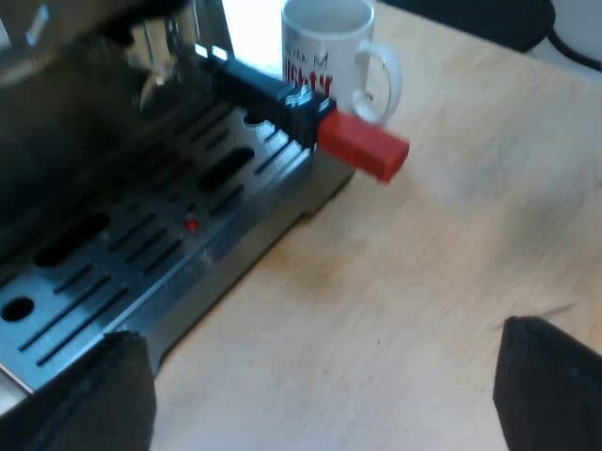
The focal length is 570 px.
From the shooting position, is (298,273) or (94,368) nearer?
(94,368)

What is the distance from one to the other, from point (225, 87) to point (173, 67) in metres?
0.043

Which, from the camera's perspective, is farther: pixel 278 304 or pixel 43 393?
pixel 278 304

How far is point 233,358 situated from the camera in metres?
0.384

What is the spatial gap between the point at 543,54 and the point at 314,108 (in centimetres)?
126.2

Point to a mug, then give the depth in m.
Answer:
(329, 56), 0.480 m

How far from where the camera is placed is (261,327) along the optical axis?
1.311ft

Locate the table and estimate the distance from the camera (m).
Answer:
(423, 272), 0.433 m

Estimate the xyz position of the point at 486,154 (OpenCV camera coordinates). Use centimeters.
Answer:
(16.1, -7.8, 52.0)

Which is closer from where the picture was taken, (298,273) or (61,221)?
(61,221)

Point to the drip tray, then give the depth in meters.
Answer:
[113,272], 0.358 meters

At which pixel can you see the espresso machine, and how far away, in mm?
(66,122), 379 mm

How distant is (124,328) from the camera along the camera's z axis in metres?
0.335

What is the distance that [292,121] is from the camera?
30.0cm

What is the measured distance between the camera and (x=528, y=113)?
0.557 meters

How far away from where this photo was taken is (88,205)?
0.394m

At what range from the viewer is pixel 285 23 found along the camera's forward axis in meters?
0.483

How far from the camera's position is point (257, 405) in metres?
0.363

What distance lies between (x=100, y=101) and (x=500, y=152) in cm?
34.2

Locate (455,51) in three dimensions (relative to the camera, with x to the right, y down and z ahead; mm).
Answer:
(160, -205, 623)

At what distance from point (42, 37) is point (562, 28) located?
1415 millimetres
